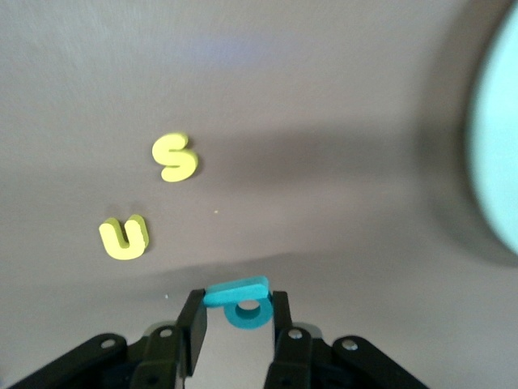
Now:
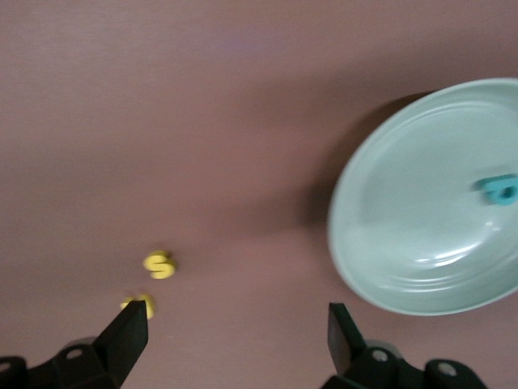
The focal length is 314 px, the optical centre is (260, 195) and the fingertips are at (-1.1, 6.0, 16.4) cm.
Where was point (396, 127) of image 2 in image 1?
out of view
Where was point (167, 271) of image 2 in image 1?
[184, 169]
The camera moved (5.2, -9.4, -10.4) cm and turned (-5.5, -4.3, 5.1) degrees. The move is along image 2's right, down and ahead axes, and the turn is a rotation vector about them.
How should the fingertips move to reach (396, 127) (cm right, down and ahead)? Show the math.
In image 1: out of view, so can't triangulate
Estimated depth ≈ 22.6 cm
Right of the camera = (x - centre x) · depth / focal length = (396 - 260) · 22.6 / 314 = 9.8 cm
Down from the camera = (y - centre y) · depth / focal length = (127 - 195) · 22.6 / 314 = -4.9 cm
From the fingertips = (right, down, depth) - fingertips = (9.8, -4.9, 22.6) - (-1.1, 6.0, 16.4) = (10.9, -10.9, 6.2) cm
If I closed now, would that point be between the fingertips? no
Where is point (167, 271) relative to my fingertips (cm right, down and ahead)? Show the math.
In image 1: (184, 169)
Lens distortion: small
Corrected for the turn = (184, 169) rotated by (5.5, 4.3, -5.1) degrees = (204, 145)
Parallax in y = 145 - 271 = -126 px
Pixels from centre = 145 - 195 = -50 px
Depth = (focal length · move down - pixels from centre · move ahead) / parallax = (314 · (-9.4) - (-50) · (-10.4)) / (-126) = (-2951.6 - 520) / (-126) = -3471.6 / (-126) = 27.6 cm
Right of the camera = (x - centre x) · depth / focal length = (167 - 260) · 27.6 / 314 = -8.2 cm
Down from the camera = (y - centre y) · depth / focal length = (271 - 195) · 27.6 / 314 = 6.7 cm
From the fingertips = (right, down, depth) - fingertips = (-8.2, 6.7, 27.6) - (-1.1, 6.0, 16.4) = (-7.1, 0.7, 11.2) cm
If I closed now, would that point be between the fingertips? no
